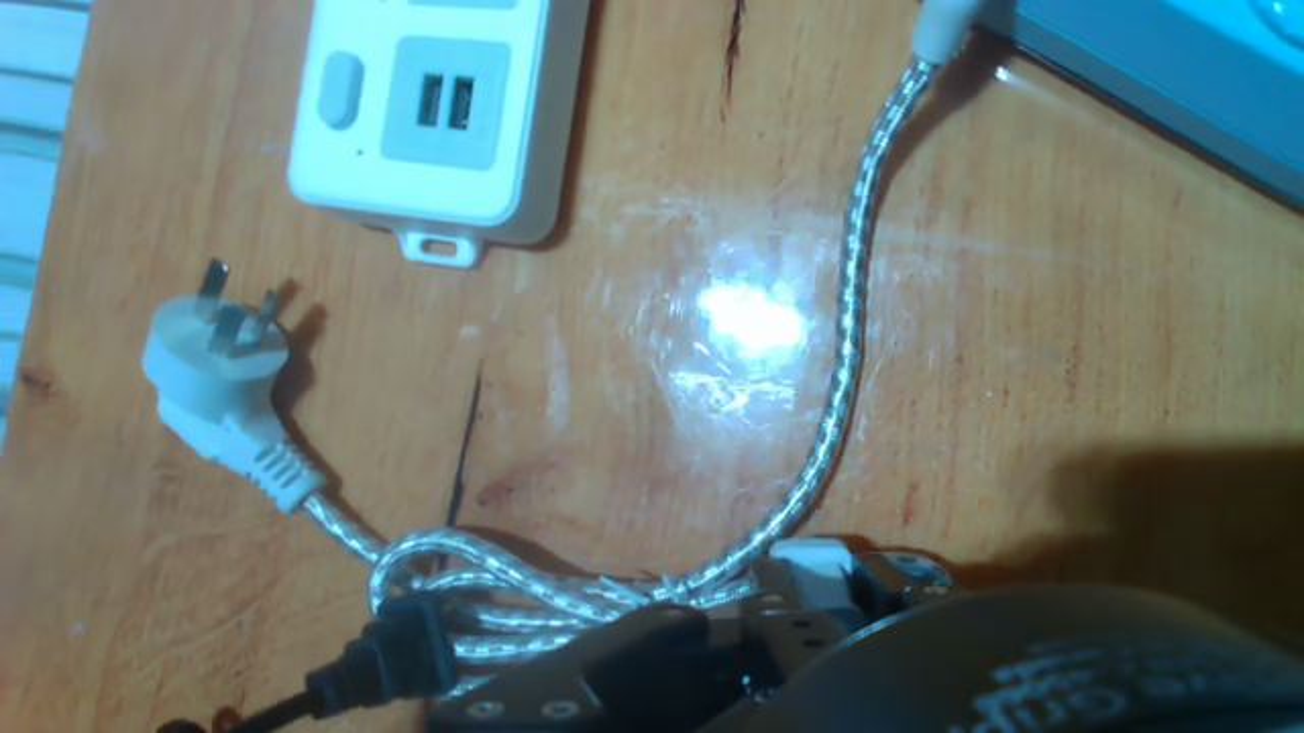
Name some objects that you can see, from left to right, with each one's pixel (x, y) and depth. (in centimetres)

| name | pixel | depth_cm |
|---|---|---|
| white power strip | [441, 125] | 24.3 |
| coiled power cord | [514, 611] | 25.6 |
| blue power strip | [1215, 74] | 19.9 |

